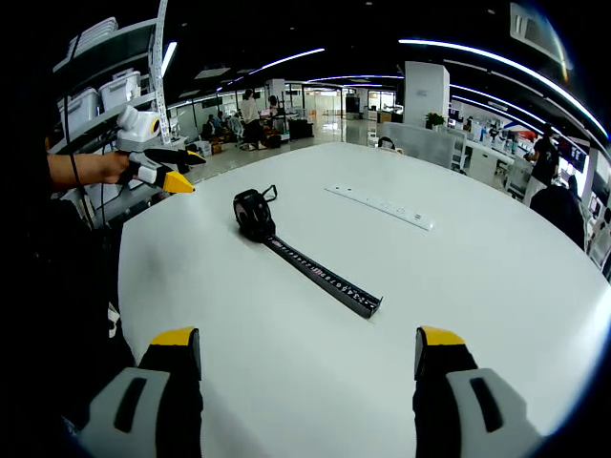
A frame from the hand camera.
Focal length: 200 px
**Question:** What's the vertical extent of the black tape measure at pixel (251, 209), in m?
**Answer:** 0.079 meters

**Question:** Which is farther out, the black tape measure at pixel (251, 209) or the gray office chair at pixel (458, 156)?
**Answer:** the gray office chair

